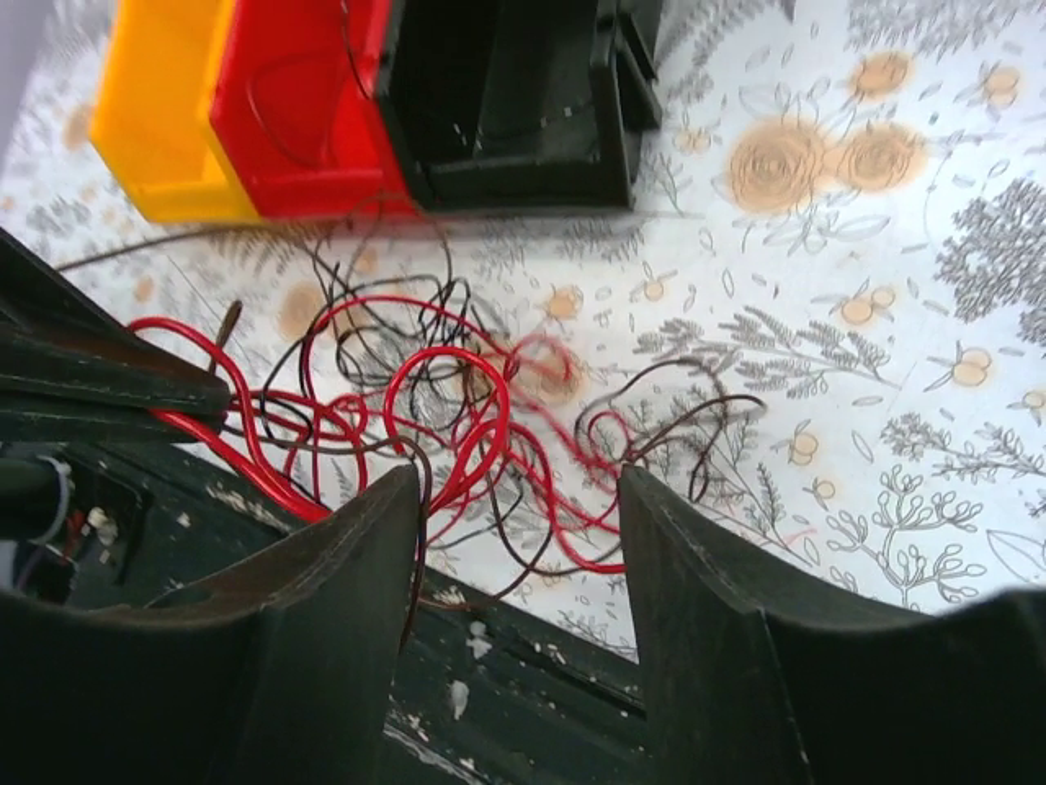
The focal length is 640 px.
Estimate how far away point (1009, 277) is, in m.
0.246
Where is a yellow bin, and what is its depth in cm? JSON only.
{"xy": [154, 139], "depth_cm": 44.5}
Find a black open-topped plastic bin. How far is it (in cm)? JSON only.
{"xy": [517, 102], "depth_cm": 35.8}
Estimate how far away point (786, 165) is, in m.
0.290
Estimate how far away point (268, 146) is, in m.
0.387
